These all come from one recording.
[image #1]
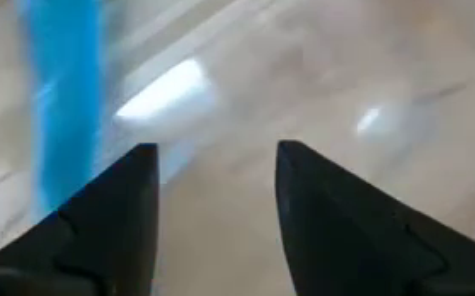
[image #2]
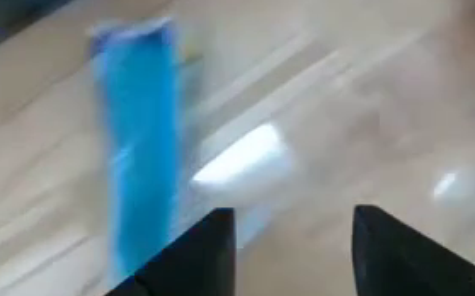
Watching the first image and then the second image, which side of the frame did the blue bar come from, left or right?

Left.

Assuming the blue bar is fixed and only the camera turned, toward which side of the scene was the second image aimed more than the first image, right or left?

Left.

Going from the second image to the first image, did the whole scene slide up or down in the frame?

Up.

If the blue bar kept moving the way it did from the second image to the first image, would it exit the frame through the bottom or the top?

The top.

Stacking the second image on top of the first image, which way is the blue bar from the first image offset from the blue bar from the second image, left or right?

Left.

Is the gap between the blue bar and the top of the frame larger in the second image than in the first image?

Yes.

